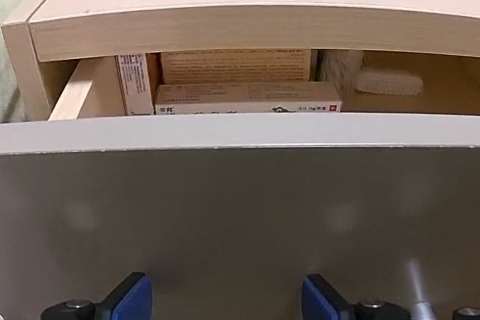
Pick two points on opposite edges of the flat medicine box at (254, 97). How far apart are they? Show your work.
True span ≈ 12.3 cm
Opposite edges: (155, 99), (339, 96)
Apparent span = √((339 - 155)² + (99 - 96)²) = 184 px
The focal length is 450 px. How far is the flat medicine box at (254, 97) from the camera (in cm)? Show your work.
Depth = focal length × true span / apparent span = 450 × 12.3 / 184 = 30.1 cm
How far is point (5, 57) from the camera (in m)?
0.446
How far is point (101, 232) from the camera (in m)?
0.136
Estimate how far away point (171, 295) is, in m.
0.159
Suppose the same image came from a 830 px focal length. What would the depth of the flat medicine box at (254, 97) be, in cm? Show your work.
Depth = focal length × true span / apparent span = 830 × 12.3 / 184 = 55.5 cm
